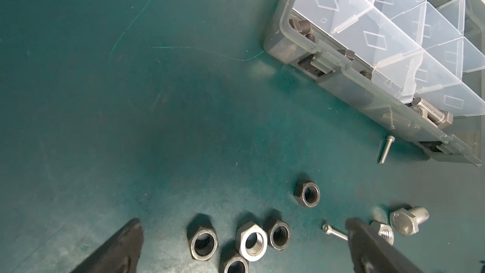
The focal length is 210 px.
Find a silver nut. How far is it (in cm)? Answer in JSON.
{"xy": [252, 252], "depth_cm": 16.9}
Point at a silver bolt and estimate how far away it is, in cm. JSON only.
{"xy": [389, 138], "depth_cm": 25.8}
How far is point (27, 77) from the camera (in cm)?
13.9
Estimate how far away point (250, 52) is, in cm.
20.5
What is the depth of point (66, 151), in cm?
14.1
